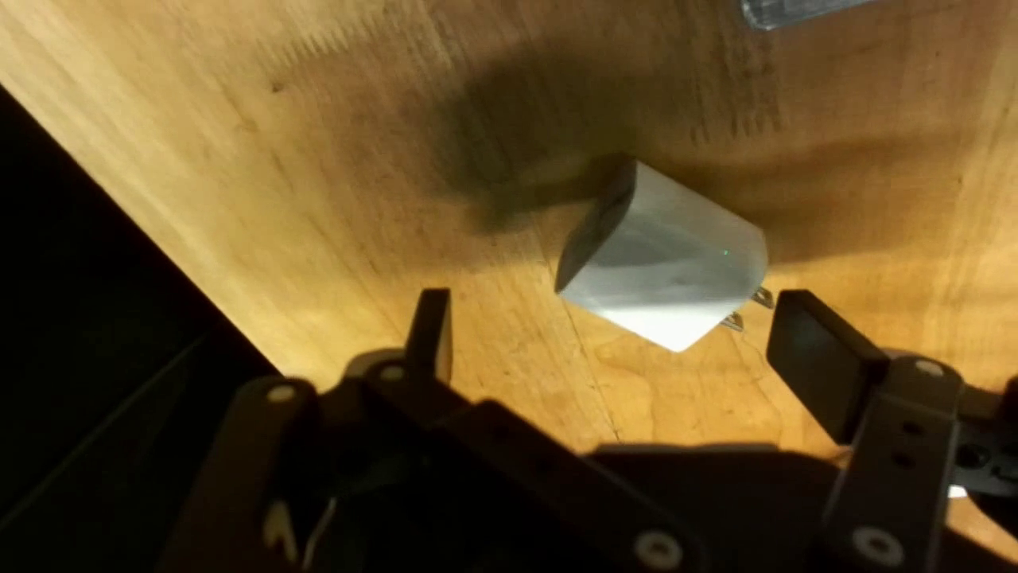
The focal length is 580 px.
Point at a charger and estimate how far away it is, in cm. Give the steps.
Pixel: (662, 265)
Edges: (583, 219), (740, 306)
Apparent size = sqrt((740 - 583)**2 + (306 - 219)**2) = 179 px
Physical size ~ 5.1 cm
Distance from the camera = focal length * physical size / apparent size = 580 * 5.1 / 179 = 16.5 cm
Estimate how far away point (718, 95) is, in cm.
14.9
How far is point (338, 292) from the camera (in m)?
0.24
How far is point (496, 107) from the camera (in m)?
0.16
